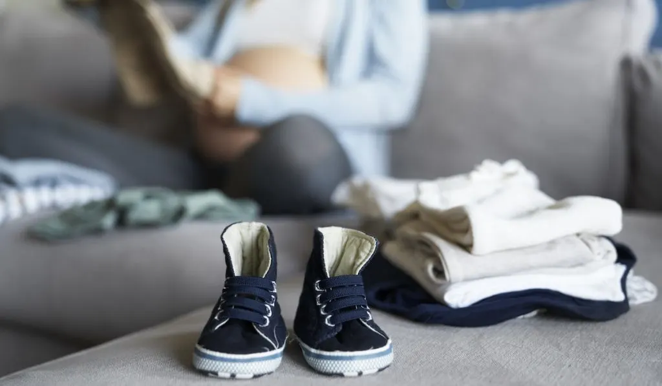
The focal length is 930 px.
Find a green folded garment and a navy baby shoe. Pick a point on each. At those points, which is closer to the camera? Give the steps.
Green folded garment: at (143, 212), depth ≈ 88.0 cm
Navy baby shoe: at (245, 310), depth ≈ 59.2 cm
Depths: 59.2 < 88.0
Closer to the camera: navy baby shoe
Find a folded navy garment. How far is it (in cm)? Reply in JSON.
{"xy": [491, 308], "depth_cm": 67.4}
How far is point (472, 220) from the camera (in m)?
0.681
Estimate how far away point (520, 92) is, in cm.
107.2
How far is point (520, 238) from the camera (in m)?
0.691
